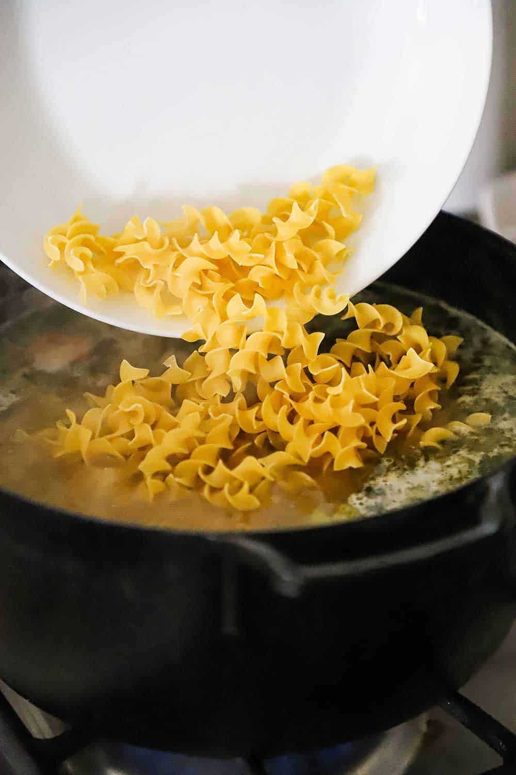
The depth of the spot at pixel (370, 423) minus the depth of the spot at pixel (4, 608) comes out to 124 millimeters.
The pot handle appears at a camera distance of 474 millimeters.
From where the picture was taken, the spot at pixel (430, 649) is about 521 millimeters away.
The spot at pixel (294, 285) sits 701 millimeters from the camera.
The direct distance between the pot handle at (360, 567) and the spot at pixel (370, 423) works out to 182 millimeters.
